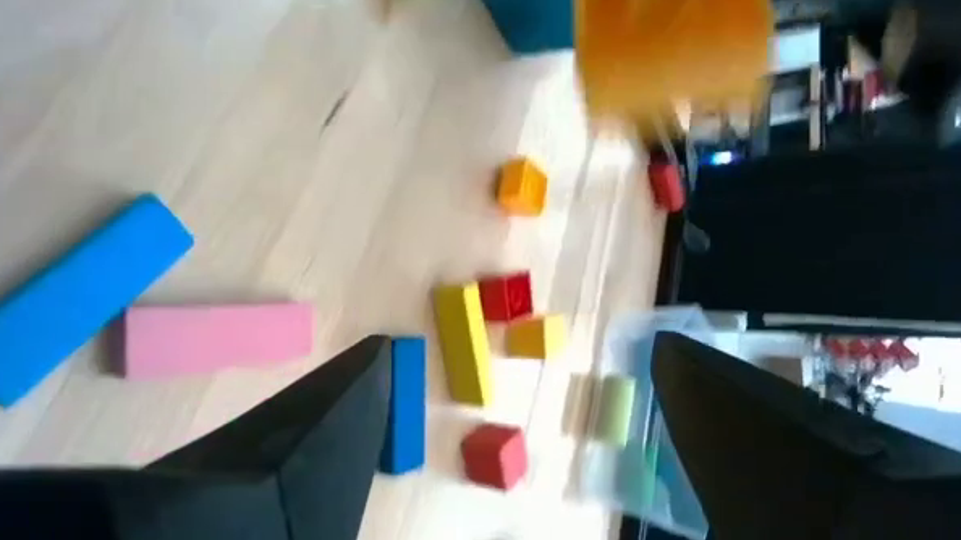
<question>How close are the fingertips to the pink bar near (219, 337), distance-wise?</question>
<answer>5.5 inches</answer>
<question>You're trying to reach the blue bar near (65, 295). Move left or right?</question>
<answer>left</answer>
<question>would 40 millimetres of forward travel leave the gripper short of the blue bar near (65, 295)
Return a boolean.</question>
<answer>true</answer>
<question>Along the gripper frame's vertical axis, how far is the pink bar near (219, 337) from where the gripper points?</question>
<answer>1.5 inches down</answer>
